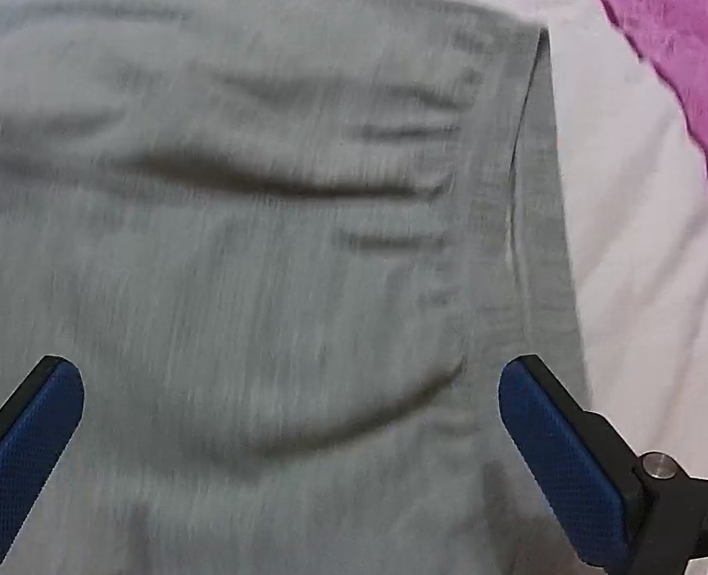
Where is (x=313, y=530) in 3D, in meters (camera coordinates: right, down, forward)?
(-0.010, 0.070, 0.133)

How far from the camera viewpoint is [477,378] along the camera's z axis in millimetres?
158

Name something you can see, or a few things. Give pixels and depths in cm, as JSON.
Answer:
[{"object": "pants", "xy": [170, 255], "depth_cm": 16.6}]

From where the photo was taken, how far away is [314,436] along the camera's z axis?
147 mm

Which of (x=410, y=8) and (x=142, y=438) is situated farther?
(x=410, y=8)

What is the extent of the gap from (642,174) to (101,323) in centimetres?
23.7

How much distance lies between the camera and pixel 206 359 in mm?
153

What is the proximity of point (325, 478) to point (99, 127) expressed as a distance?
0.154m

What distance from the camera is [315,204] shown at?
18.6 centimetres

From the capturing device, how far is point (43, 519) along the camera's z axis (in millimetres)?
121

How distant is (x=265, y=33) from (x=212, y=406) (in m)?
0.184

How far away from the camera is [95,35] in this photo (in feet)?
0.684

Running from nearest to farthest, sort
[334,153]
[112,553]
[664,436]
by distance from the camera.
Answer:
[112,553], [664,436], [334,153]

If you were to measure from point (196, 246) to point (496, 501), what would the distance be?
131 mm

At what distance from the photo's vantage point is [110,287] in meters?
0.157

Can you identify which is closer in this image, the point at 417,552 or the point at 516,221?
the point at 417,552

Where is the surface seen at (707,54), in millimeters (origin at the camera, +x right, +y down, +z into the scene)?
(283, -163, 289)

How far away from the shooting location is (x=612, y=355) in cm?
16.7
